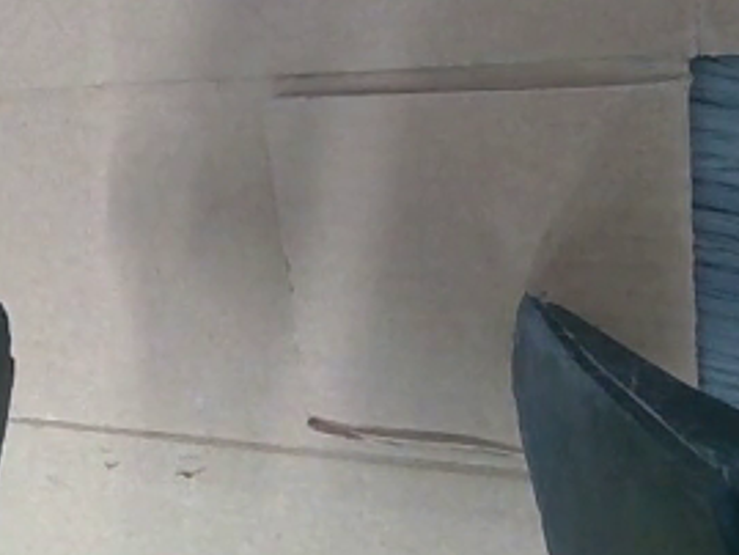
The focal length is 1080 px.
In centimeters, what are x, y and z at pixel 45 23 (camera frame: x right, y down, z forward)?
(-5.1, -4.0, 16.4)

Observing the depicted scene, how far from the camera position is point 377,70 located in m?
0.148

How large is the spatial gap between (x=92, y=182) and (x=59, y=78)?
0.058 ft

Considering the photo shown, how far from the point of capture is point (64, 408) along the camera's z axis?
193mm

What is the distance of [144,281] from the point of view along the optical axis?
0.577ft

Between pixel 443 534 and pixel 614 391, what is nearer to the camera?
pixel 614 391

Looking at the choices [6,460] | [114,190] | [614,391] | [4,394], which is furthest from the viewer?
[6,460]

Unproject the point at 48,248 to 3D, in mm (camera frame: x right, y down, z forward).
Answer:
(-55, -5, 180)

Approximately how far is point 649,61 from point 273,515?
0.097 meters

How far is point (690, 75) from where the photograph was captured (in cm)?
13.5

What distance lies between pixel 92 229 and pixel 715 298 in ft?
0.315

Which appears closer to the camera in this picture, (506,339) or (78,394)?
(506,339)

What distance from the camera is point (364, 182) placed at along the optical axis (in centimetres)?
15.5

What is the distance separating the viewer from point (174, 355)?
179 mm

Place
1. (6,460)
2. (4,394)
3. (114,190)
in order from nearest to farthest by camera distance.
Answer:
(4,394)
(114,190)
(6,460)

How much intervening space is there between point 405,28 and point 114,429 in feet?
0.298

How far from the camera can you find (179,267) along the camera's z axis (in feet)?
0.565

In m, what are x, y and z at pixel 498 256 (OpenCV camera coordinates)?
(0.018, -0.003, 0.153)

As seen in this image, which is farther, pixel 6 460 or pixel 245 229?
pixel 6 460

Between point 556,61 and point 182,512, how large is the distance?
103 mm

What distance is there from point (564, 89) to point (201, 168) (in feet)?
0.185

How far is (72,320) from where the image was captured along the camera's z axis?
0.184 meters

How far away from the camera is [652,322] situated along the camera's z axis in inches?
5.85
